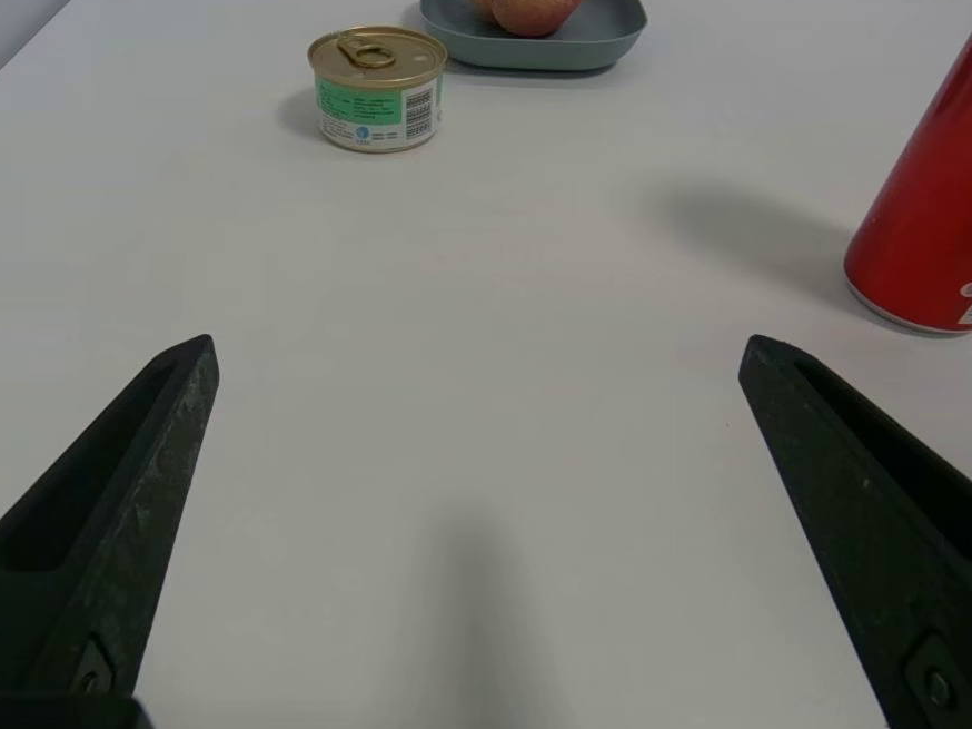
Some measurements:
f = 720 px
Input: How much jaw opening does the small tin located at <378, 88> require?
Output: Roughly 5.8 cm
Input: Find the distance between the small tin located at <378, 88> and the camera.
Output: Roughly 32.2 cm
